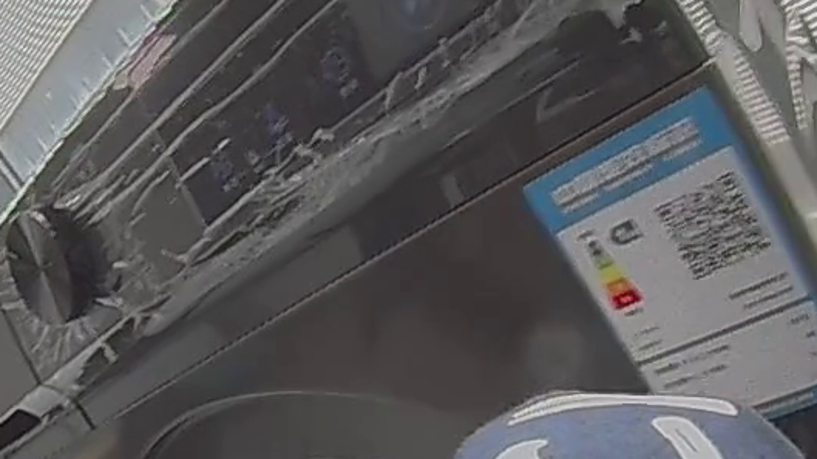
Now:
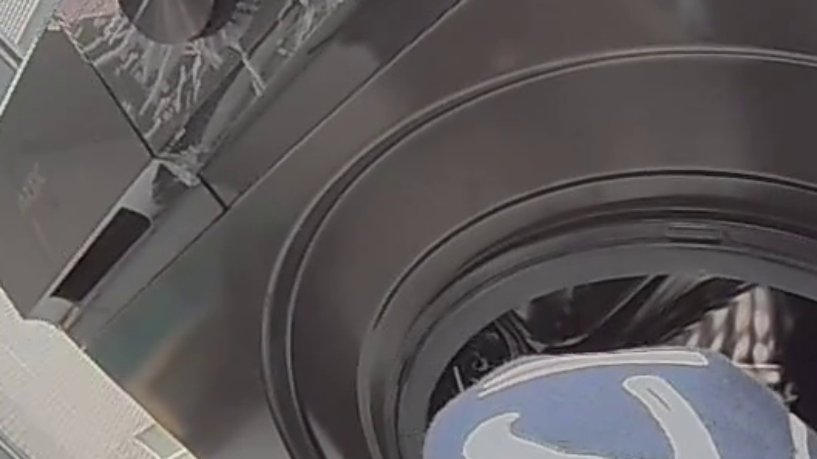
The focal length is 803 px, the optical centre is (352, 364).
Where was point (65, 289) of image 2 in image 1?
out of view
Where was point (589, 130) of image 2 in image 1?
[334, 434]
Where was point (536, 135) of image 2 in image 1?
[300, 429]
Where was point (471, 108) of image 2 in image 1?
[254, 404]
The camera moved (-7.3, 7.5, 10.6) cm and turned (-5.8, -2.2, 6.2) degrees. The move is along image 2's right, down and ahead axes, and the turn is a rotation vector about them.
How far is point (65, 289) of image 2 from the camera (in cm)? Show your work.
In image 1: out of view, so can't triangulate
Depth by eye ≈ 45.5 cm
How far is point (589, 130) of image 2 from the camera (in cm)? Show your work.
In image 1: (334, 434)
Lens distortion: too large to triangulate
Depth by eye ≈ 26.3 cm
